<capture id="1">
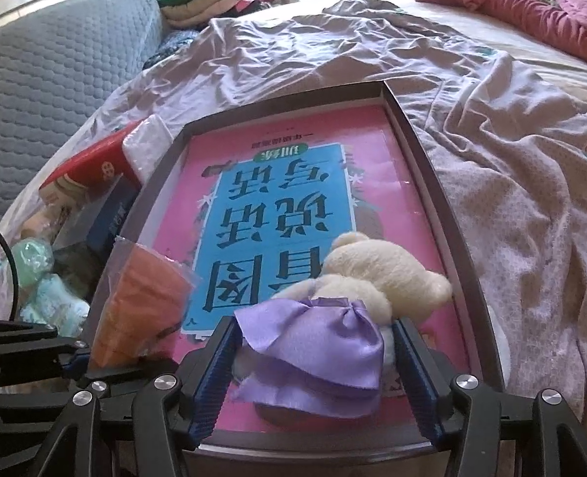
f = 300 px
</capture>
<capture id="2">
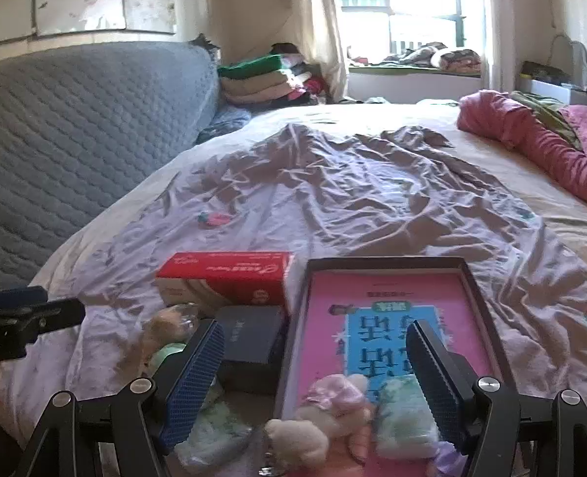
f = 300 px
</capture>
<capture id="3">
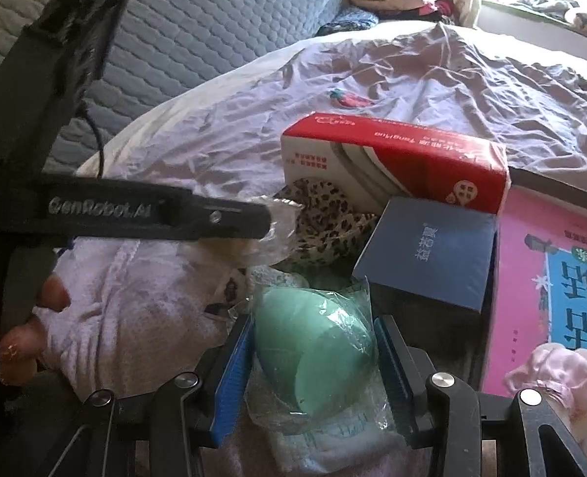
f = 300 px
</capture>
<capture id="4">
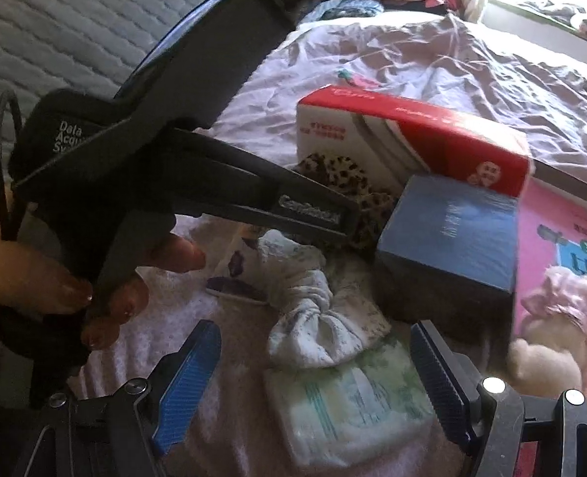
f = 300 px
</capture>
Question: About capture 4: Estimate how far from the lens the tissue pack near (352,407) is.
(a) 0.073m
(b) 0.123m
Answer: b

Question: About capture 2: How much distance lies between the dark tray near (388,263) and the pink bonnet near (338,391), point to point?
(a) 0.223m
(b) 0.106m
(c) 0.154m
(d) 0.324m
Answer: a

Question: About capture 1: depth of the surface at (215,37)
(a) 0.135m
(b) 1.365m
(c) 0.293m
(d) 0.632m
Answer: d

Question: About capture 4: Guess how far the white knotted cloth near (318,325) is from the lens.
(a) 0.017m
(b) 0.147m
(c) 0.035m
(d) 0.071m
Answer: b

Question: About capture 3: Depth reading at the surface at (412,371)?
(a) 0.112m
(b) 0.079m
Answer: b

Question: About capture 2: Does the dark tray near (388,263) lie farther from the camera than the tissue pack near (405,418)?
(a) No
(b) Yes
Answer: b

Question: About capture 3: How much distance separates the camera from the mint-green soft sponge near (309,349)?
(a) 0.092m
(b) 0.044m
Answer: a

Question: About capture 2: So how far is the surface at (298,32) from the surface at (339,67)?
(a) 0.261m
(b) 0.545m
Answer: b

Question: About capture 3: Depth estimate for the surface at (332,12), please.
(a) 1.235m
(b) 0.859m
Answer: a

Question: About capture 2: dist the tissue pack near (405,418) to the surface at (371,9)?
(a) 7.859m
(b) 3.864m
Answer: b

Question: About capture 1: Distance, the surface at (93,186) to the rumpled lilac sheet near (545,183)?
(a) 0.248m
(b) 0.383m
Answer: b

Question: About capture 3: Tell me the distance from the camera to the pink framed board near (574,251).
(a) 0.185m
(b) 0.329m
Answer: a

